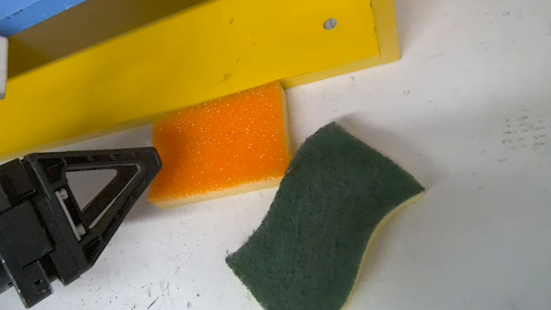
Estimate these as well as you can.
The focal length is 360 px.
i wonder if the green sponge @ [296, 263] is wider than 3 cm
yes
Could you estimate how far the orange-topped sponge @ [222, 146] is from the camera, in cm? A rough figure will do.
26 cm
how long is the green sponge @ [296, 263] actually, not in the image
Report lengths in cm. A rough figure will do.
11 cm
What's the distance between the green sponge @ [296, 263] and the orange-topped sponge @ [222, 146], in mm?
96 mm
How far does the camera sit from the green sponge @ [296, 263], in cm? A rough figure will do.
21 cm
